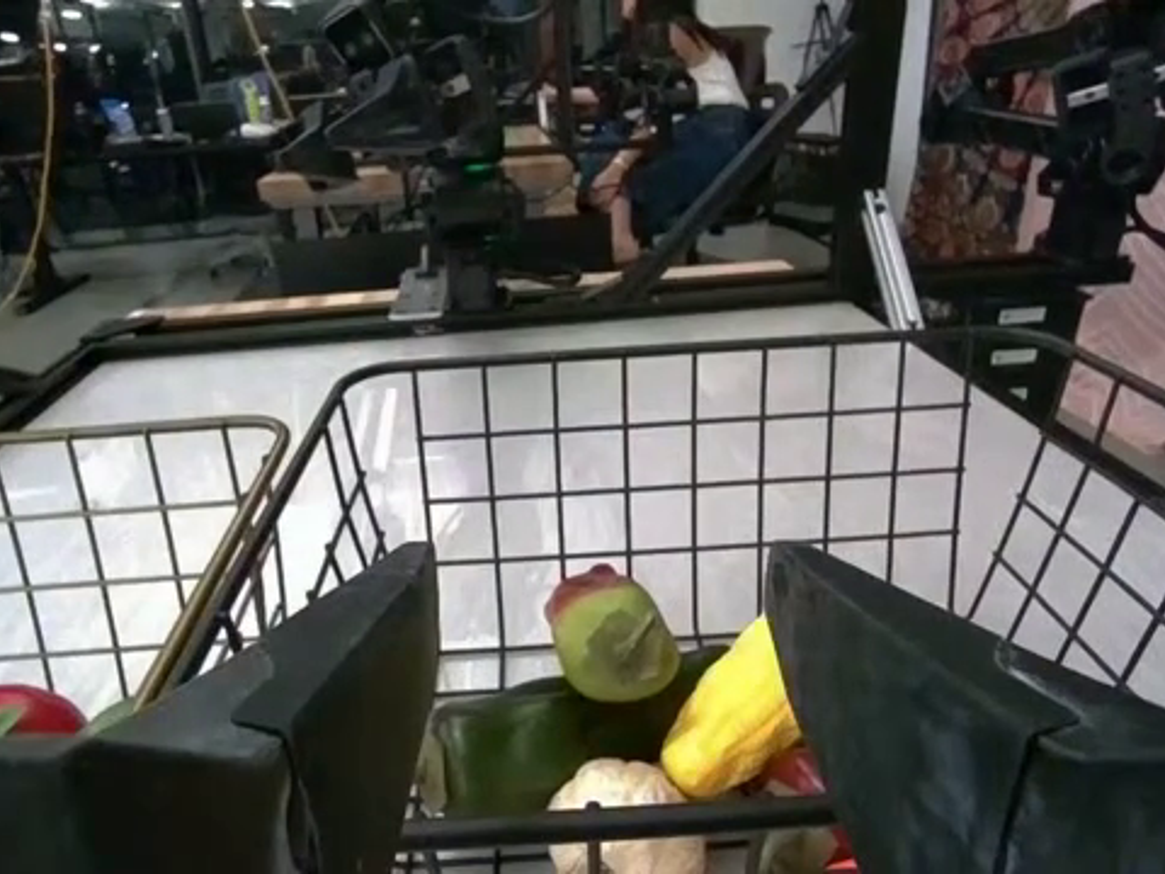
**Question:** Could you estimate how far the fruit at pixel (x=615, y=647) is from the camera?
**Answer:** 0.240 metres

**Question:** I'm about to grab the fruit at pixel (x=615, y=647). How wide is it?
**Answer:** 0.034 metres

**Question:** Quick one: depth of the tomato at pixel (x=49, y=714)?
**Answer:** 0.239 metres

